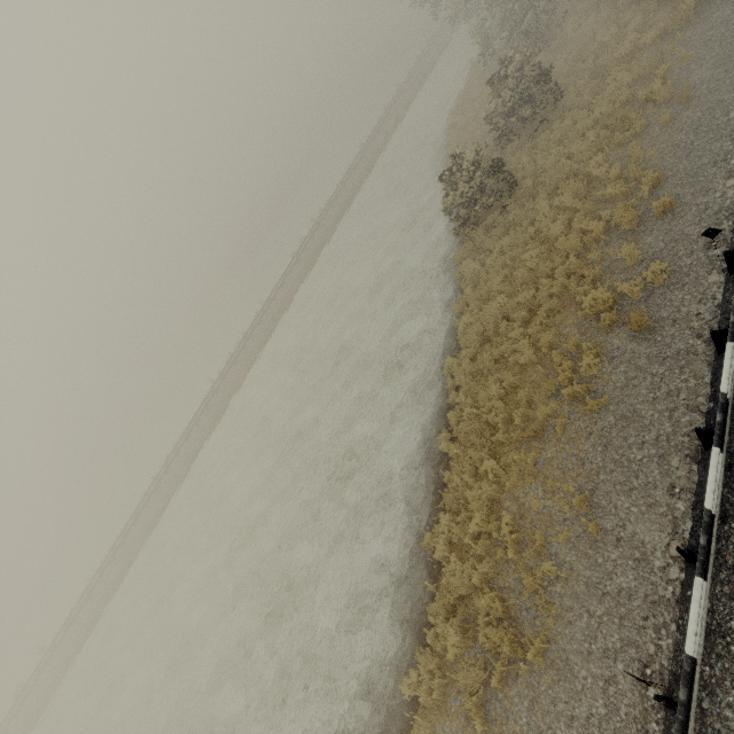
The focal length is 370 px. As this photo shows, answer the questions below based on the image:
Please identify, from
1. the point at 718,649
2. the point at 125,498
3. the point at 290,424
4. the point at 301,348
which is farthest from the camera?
the point at 125,498

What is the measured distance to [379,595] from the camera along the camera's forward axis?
1044cm

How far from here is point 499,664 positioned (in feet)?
22.9

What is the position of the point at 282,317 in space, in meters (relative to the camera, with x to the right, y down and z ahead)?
(-7.32, -4.34, 31.89)

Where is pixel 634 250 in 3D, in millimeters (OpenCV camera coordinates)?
(7023, -3053, 9625)

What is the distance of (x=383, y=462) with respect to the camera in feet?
43.6

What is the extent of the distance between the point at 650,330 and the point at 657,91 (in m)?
9.63

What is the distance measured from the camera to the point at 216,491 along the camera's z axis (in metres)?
23.4

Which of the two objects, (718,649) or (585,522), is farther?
(585,522)

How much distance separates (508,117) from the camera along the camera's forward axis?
55.5ft

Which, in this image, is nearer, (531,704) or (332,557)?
(531,704)

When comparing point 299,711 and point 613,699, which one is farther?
point 299,711

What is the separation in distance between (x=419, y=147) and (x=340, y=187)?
12178 millimetres

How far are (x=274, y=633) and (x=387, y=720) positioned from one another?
5.91 m

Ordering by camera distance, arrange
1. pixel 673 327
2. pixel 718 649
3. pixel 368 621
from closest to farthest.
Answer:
1. pixel 718 649
2. pixel 673 327
3. pixel 368 621

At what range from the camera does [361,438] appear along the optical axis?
15.0 metres

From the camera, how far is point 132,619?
73.7 ft

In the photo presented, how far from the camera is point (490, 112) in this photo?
1681cm

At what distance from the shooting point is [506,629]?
7.46 m

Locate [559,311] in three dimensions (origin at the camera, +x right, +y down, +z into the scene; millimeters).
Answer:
(5664, -1640, 10820)
